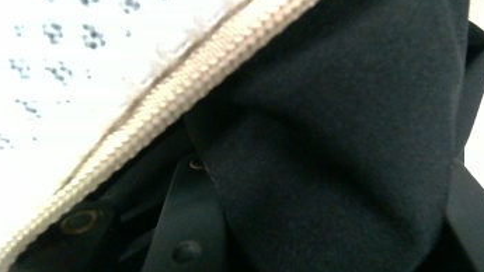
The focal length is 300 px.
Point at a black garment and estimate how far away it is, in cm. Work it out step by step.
Position in the image: (330, 131)
Endpoints: (289, 26), (442, 213)
Span in pixels = sqrt((442 - 289)^2 + (213 - 26)^2) = 242 px
Real span ≈ 4.8 cm
Distance from the camera = focal length * real span / span in pixels = 300 * 4.8 / 242 = 6.0 cm
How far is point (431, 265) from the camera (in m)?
0.063
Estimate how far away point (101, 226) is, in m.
0.063
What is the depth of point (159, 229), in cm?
6.1
